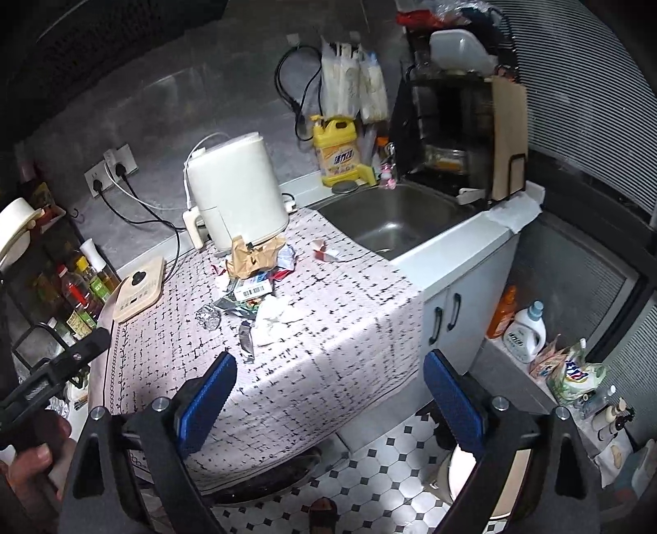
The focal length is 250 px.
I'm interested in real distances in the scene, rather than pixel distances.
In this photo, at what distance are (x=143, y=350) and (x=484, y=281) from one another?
31.52 inches

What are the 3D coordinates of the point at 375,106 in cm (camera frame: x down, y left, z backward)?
(-57.1, -15.5, -66.9)

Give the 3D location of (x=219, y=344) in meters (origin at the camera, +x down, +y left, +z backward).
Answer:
(0.107, 0.185, -0.392)

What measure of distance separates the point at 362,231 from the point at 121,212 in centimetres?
78.0

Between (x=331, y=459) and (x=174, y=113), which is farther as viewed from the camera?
(x=331, y=459)

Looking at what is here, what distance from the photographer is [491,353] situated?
0.85 m

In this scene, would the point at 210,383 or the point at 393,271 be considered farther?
the point at 393,271

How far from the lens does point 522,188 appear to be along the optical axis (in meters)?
0.51

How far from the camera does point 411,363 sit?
517 mm

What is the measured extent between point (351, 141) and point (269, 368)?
711mm

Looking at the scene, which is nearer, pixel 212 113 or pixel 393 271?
pixel 393 271

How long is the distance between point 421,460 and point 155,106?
64.24 inches

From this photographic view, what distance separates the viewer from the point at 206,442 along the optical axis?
1.122ft

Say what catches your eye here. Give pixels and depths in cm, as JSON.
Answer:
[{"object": "sink", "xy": [394, 222], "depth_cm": 79.4}, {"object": "white tissue", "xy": [273, 318], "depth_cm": 36.9}]

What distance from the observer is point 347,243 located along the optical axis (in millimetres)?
535

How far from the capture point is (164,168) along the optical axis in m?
0.57

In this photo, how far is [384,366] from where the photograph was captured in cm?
45.9

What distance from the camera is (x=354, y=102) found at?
64.7 cm
